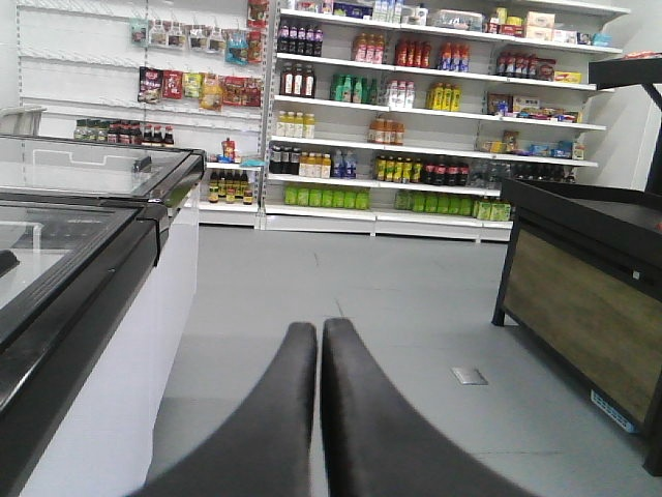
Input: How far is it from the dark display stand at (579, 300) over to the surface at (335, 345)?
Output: 2.16 m
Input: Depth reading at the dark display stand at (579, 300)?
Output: 2.00 m
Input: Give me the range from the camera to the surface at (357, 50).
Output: 3.94 m
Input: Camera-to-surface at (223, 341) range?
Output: 2.18 m
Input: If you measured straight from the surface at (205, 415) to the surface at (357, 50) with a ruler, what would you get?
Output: 3.08 m
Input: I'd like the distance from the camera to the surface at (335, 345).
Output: 0.11 m
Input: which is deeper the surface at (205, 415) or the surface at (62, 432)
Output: the surface at (205, 415)
